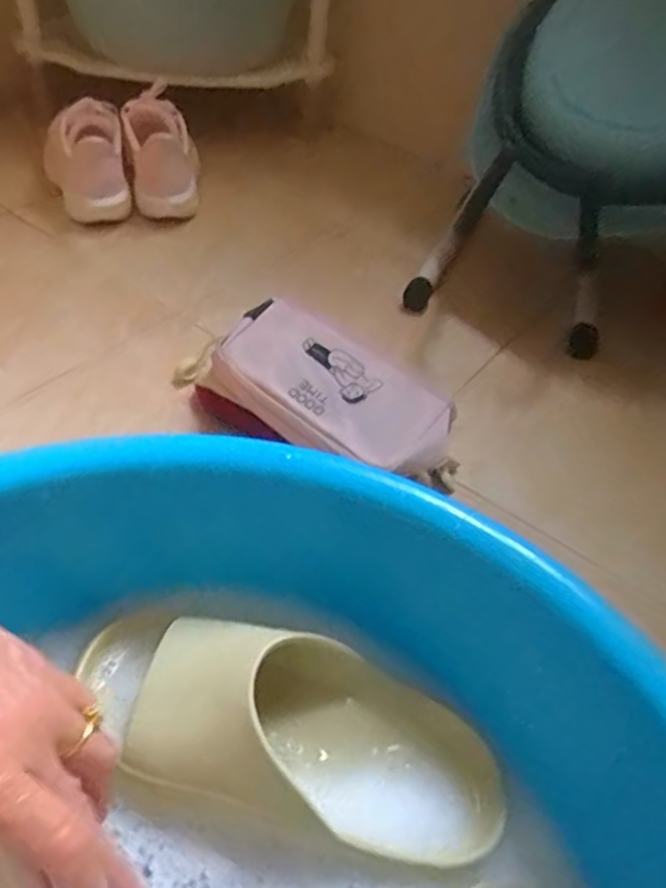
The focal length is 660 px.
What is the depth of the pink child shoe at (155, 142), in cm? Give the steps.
Opposite edges: (154, 82), (176, 220)
Actual size parallel to the image plane ≈ 18.3 cm
Size in the image = √((176 − 154)² + (220 − 82)²) = 140 px
Distance from the camera = focal length × actual size ÷ size in the image = 660 × 18.3 ÷ 140 = 86.3 cm
